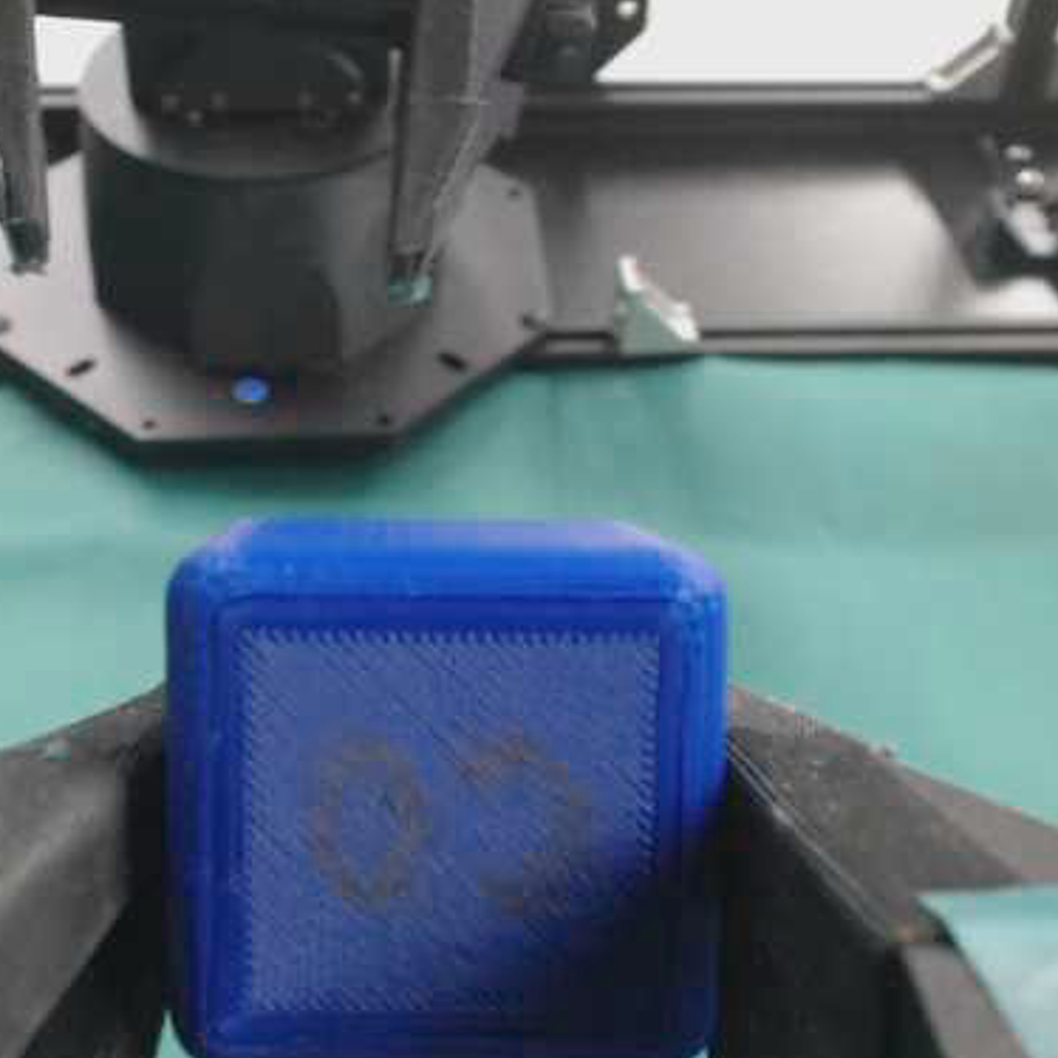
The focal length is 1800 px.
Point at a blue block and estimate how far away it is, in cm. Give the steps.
Pixel: (448, 728)
Opposite edges: (171, 793), (717, 793)
Span in the image = 717 - 171 = 546 px
True span ≈ 4.2 cm
Distance from the camera = focal length * true span / span in the image = 1800 * 4.2 / 546 = 13.8 cm
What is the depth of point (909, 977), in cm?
10.2
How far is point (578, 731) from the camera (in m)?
0.136
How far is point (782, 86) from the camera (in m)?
0.742
